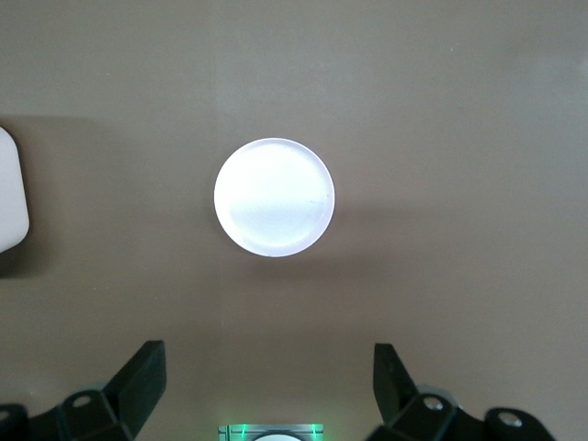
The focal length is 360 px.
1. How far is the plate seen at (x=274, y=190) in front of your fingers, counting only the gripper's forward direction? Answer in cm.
Still 40.7 centimetres.
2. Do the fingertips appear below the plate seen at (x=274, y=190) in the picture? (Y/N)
Y.
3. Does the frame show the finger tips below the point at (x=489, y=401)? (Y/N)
N.
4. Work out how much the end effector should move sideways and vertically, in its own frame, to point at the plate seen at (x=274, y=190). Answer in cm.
Go 2.0 centimetres to the left and 6.3 centimetres up.
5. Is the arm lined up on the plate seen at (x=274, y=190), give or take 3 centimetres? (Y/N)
N
